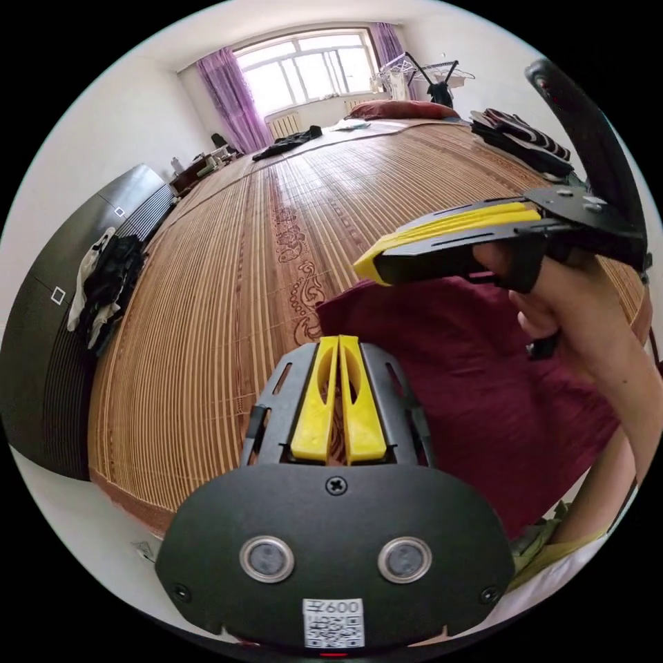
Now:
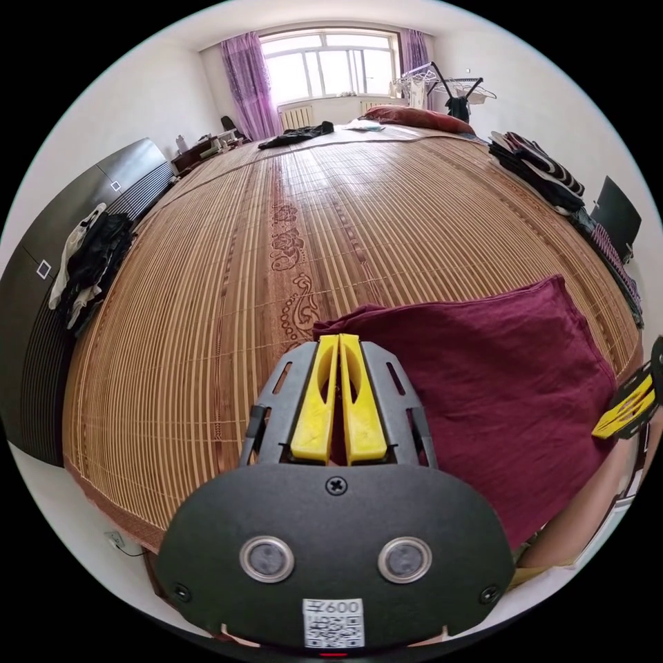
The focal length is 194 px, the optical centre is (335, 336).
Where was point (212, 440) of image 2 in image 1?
[235, 415]
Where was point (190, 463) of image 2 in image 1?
[215, 440]
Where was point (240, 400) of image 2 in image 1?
[259, 374]
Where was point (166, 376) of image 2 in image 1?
[191, 366]
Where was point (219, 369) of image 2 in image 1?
[239, 351]
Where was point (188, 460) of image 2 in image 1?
[212, 438]
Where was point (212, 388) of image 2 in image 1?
[233, 368]
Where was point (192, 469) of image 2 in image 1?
[216, 446]
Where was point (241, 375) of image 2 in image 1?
[259, 352]
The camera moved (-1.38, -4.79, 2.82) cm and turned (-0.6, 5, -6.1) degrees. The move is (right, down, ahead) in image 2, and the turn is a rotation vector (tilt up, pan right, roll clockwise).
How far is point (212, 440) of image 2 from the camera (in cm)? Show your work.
Match in image 1: (235, 415)
Lens distortion: too large to triangulate
Estimated depth ~ 22.2 cm
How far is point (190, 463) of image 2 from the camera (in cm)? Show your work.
Match in image 1: (215, 440)
Lens distortion: too large to triangulate
Estimated depth ~ 20.5 cm
